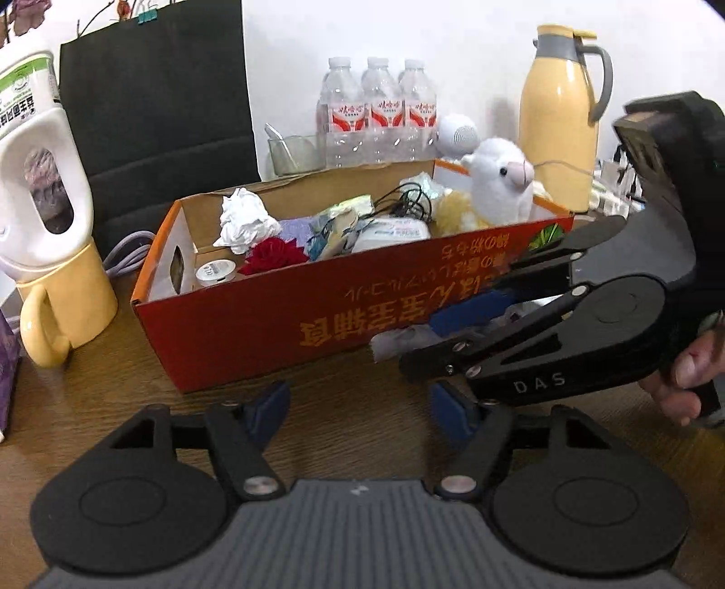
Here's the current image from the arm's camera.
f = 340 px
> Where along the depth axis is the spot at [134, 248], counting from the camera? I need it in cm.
33.3
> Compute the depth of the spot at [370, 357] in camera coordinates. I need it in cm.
21.5
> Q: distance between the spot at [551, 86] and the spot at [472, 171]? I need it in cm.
30.5
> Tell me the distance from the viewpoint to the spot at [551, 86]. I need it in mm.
369
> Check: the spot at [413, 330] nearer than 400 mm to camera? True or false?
True
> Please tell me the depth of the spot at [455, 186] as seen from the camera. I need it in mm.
387
